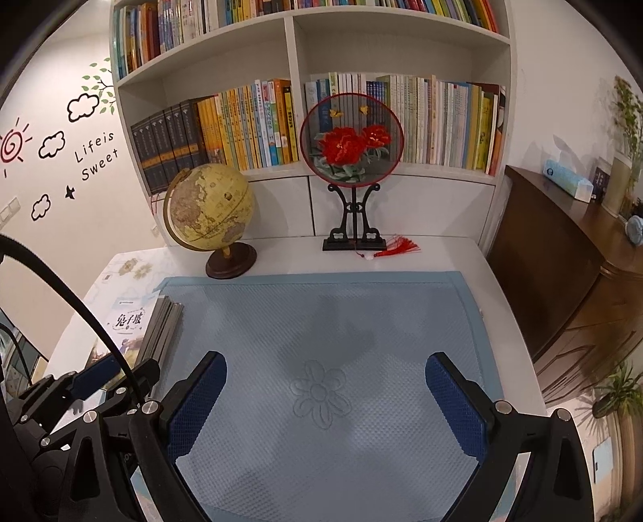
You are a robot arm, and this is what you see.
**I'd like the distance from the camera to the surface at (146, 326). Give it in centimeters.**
38 cm.

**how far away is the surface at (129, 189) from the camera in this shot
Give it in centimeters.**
139 cm.

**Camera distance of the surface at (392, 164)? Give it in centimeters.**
46 cm.

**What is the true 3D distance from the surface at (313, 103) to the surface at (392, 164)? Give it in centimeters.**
23 cm.

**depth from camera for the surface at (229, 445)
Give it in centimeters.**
29 cm.

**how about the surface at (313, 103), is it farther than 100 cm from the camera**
No.

